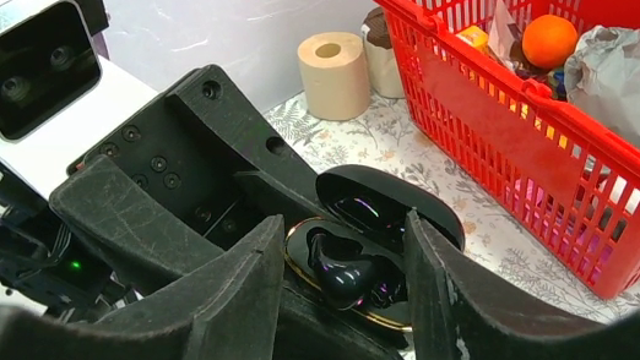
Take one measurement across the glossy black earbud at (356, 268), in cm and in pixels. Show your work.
Real span: about 2.7 cm
Edge pixels: (310, 268), (397, 268)
Span in the image = 397 - 310 = 87 px
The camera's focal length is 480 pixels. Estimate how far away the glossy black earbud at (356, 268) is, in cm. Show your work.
Distance = focal length * real span / span in the image = 480 * 2.7 / 87 = 14.9 cm
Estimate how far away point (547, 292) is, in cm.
54.0
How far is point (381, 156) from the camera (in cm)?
72.4
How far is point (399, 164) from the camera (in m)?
0.707
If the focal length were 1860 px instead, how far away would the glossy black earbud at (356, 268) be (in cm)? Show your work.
Distance = focal length * real span / span in the image = 1860 * 2.7 / 87 = 57.7 cm
